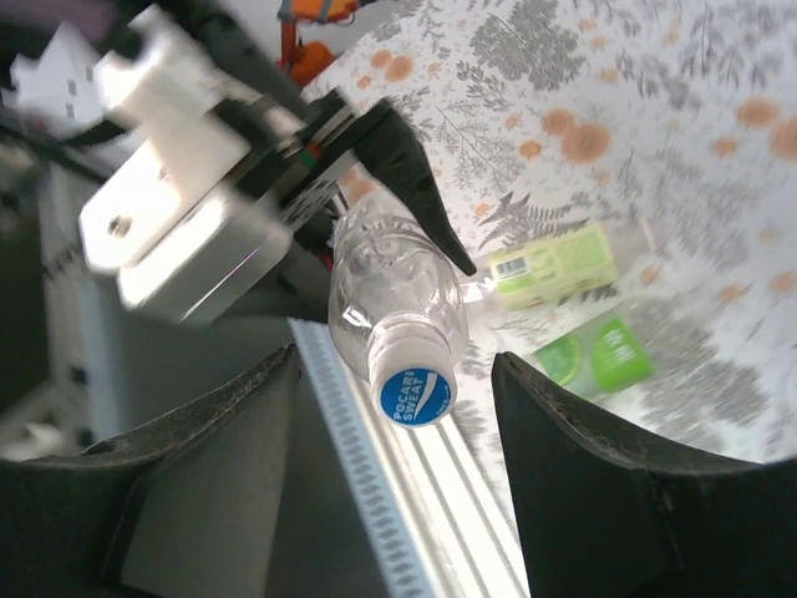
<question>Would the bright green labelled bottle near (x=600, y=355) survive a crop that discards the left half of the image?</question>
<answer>yes</answer>
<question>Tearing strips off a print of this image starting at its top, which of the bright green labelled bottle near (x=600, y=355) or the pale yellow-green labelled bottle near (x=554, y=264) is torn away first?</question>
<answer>the pale yellow-green labelled bottle</answer>
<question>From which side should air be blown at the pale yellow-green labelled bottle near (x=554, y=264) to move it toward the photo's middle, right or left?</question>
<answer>right</answer>
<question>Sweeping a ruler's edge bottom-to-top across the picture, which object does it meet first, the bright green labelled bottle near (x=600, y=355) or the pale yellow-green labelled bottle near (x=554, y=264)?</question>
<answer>the bright green labelled bottle</answer>
